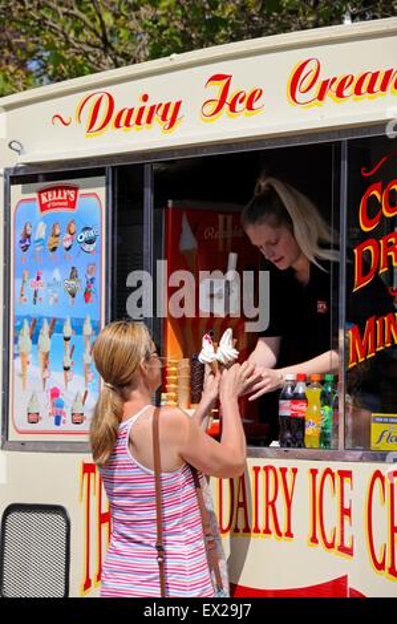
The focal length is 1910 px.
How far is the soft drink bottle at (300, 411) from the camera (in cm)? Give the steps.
Edge pixels: (300, 373), (297, 448)
Actual span ≈ 30.8 cm
Span in pixels = √((300 − 297)² + (448 − 373)²) = 75 px
Distance = focal length × actual span / span in pixels = 1910 × 30.8 / 75 = 784.4 cm
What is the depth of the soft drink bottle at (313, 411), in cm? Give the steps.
Edge pixels: (314, 374), (312, 448)
Actual span ≈ 30.5 cm
Span in pixels = √((314 − 312)² + (448 − 374)²) = 74 px
Distance = focal length × actual span / span in pixels = 1910 × 30.5 / 74 = 787.2 cm
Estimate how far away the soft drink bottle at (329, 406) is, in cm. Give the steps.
Edge pixels: (330, 373), (324, 448)
Actual span ≈ 30.7 cm
Span in pixels = √((330 − 324)² + (448 − 373)²) = 75 px
Distance = focal length × actual span / span in pixels = 1910 × 30.7 / 75 = 781.8 cm
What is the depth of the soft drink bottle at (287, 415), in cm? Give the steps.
Edge pixels: (287, 375), (284, 447)
Actual span ≈ 30.2 cm
Span in pixels = √((287 − 284)² + (447 − 375)²) = 72 px
Distance = focal length × actual span / span in pixels = 1910 × 30.2 / 72 = 801.1 cm
